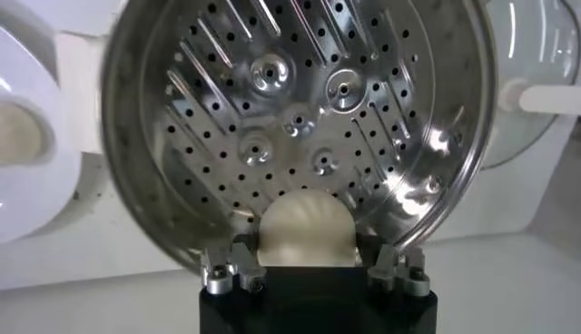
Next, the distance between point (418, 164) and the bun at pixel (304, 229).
approximately 0.162 m
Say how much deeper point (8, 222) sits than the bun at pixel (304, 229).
approximately 0.175 m
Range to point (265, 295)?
approximately 0.144 m
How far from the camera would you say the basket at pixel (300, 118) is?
approximately 0.287 m
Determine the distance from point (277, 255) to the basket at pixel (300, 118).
approximately 0.129 m
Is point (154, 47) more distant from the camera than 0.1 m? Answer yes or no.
yes
